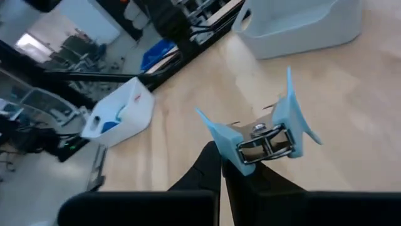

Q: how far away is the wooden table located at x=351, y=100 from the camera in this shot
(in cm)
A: 25.6 cm.
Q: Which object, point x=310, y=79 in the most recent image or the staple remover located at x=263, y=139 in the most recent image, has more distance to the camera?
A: Point x=310, y=79 in the most recent image.
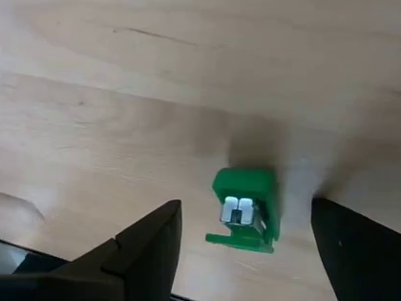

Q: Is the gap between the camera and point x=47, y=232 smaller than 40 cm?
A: Yes.
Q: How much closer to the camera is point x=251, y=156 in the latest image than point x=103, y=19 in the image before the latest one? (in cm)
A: 373.3 cm.
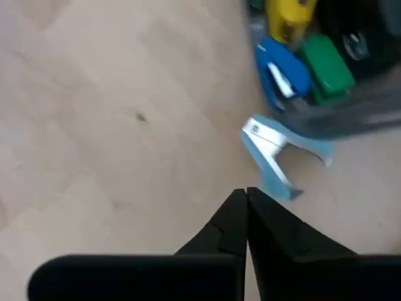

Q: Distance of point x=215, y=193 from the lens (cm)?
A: 18.7 cm.
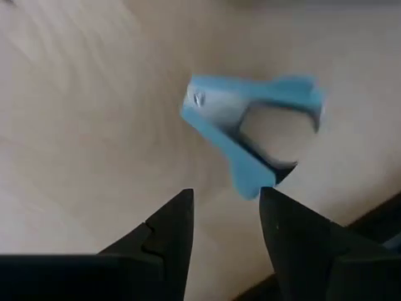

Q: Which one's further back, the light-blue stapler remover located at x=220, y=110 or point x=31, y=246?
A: Point x=31, y=246.
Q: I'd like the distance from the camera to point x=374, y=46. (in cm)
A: 12.1 cm.
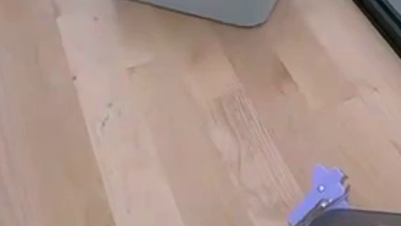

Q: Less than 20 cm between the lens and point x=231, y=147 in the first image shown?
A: Yes.
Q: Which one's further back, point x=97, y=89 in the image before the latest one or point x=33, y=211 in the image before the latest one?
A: Point x=33, y=211 in the image before the latest one.
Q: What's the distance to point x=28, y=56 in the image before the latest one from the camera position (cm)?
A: 11.8 cm.
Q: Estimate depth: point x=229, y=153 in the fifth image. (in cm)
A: 39.2 cm.
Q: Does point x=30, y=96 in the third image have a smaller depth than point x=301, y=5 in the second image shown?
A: No.
